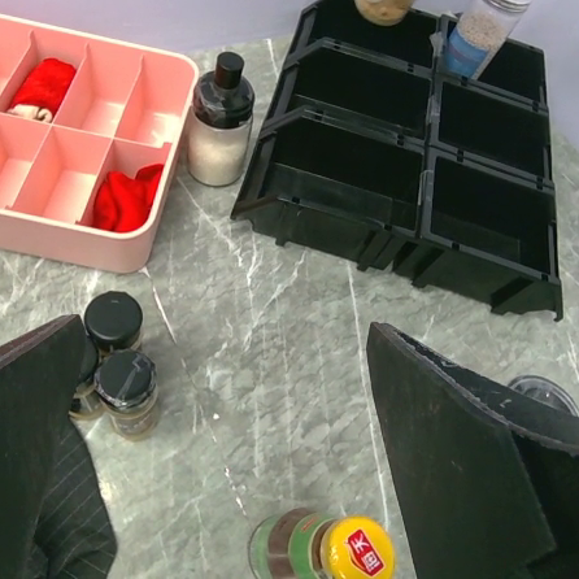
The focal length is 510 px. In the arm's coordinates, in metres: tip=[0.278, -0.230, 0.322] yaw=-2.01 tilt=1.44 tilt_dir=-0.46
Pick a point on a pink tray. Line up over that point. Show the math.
Pink tray: at (0, 222)
Where the gripper would land: (174, 490)
Offset right in the picture ≈ -0.167 m
Offset up in the picture ≈ 0.194 m
Picture right, in the arm's axes = (cos(yaw), sin(yaw)) = (cos(-2.01), sin(-2.01)) = (-0.425, -0.905)
Picture up, in the arm's axes = (-sin(yaw), cos(yaw)) = (0.905, -0.425)
Move = offset right × picture right + offset up × picture up = -0.167 × (-0.425, -0.905) + 0.194 × (0.905, -0.425) = (0.247, 0.069) m
Target = tip + move = (0.278, -0.230) + (0.247, 0.069) = (0.525, -0.161) m
Distance to move = √(0.247² + 0.069²) = 0.256 m
Lined up before moving (within 0.02 m)? 0.256 ≥ 0.02, so no
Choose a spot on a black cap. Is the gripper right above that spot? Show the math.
Black cap: at (218, 118)
Where the gripper would land: (174, 490)
Offset right in the picture ≈ 0.009 m
Offset up in the picture ≈ 0.309 m
Picture right, in the arm's axes = (cos(yaw), sin(yaw)) = (cos(-2.01), sin(-2.01)) = (-0.425, -0.905)
Picture up, in the arm's axes = (-sin(yaw), cos(yaw)) = (0.905, -0.425)
Move = offset right × picture right + offset up × picture up = 0.009 × (-0.425, -0.905) + 0.309 × (0.905, -0.425) = (0.276, -0.139) m
Target = tip + move = (0.278, -0.230) + (0.276, -0.139) = (0.554, -0.369) m
Distance to move = √(0.276² + (-0.139)²) = 0.309 m
Lined up (within 0.02 m)? 0.309 ≥ 0.02, so no
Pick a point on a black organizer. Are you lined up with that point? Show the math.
Black organizer: at (429, 203)
Where the gripper would land: (174, 490)
Offset right in the picture ≈ 0.213 m
Offset up in the picture ≈ 0.247 m
Picture right, in the arm's axes = (cos(yaw), sin(yaw)) = (cos(-2.01), sin(-2.01)) = (-0.425, -0.905)
Picture up, in the arm's axes = (-sin(yaw), cos(yaw)) = (0.905, -0.425)
Move = offset right × picture right + offset up × picture up = 0.213 × (-0.425, -0.905) + 0.247 × (0.905, -0.425) = (0.133, -0.298) m
Target = tip + move = (0.278, -0.230) + (0.133, -0.298) = (0.411, -0.528) m
Distance to move = √(0.133² + (-0.298)²) = 0.326 m
Lined up (within 0.02 m)? 0.326 ≥ 0.02, so no
